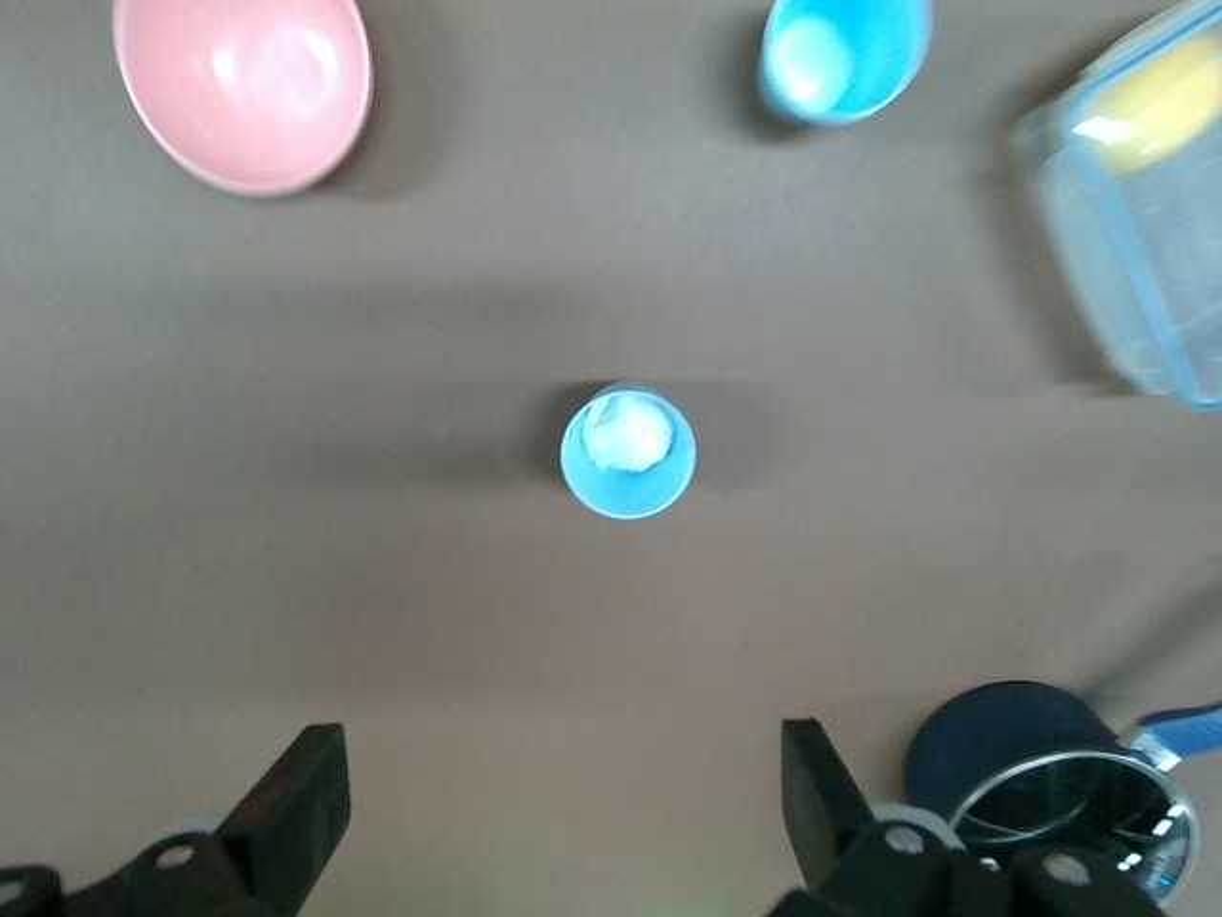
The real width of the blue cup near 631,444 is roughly 8.2cm.
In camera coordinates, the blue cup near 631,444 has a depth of 47.4cm.
